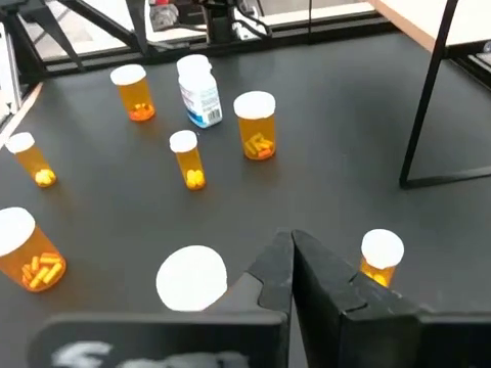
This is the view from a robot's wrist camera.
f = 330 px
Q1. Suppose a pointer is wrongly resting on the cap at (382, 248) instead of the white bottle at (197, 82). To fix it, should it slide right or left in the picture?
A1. left

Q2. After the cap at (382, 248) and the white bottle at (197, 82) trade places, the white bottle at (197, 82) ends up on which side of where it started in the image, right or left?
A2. right

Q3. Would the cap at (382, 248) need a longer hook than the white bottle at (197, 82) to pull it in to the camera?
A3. no

